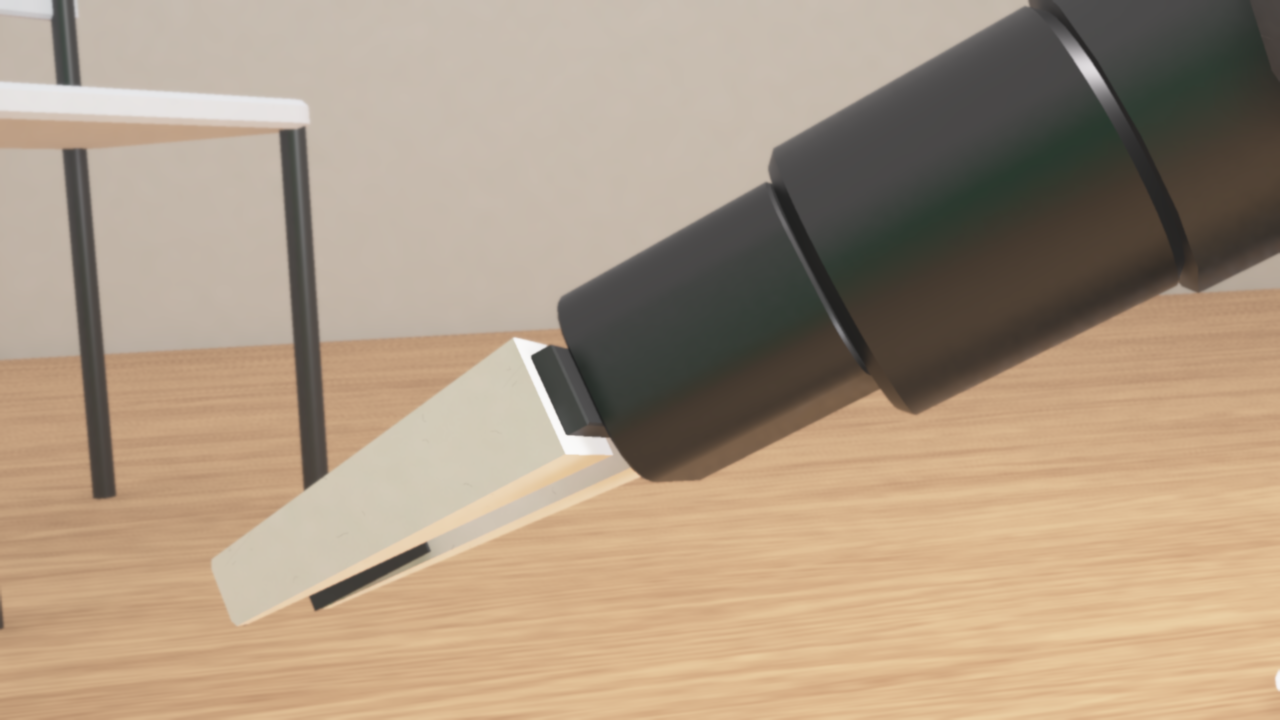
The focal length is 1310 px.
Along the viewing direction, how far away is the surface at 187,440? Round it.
203 cm
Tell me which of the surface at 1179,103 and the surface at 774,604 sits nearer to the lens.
the surface at 1179,103
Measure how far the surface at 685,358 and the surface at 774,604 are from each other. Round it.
86 cm
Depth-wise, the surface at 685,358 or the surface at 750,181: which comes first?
the surface at 685,358
